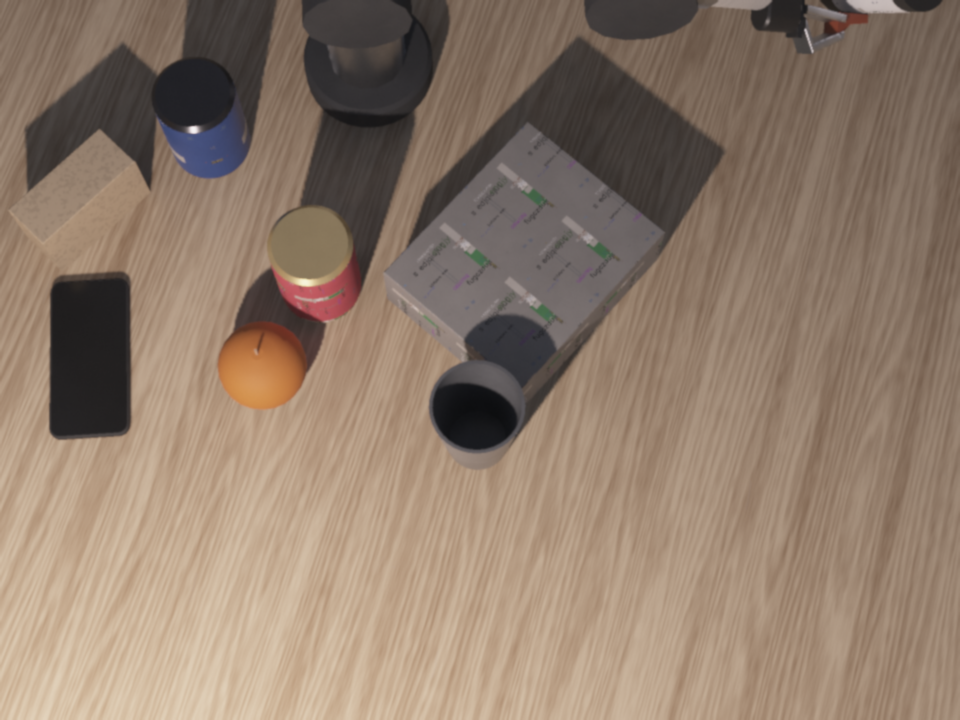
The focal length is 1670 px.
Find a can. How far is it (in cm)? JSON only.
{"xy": [315, 263], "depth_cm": 142.5}
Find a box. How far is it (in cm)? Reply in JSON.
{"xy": [524, 261], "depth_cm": 146.5}
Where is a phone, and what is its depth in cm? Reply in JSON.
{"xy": [89, 359], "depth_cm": 150.8}
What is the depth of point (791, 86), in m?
1.593
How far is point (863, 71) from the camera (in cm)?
159.7
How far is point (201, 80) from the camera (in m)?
1.475
